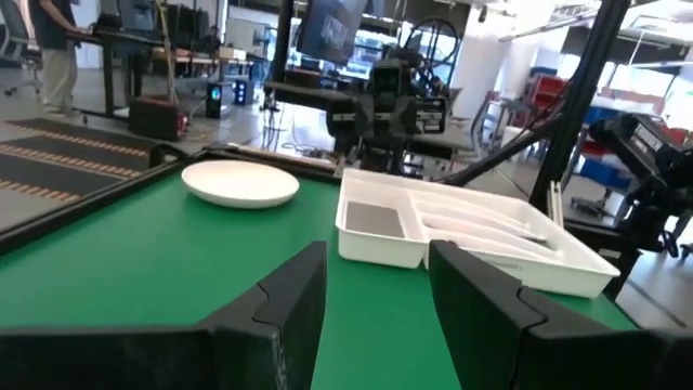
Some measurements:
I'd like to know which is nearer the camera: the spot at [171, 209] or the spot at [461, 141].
The spot at [171, 209].
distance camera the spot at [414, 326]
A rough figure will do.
Roughly 0.4 m.
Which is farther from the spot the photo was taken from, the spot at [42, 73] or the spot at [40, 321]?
The spot at [42, 73].
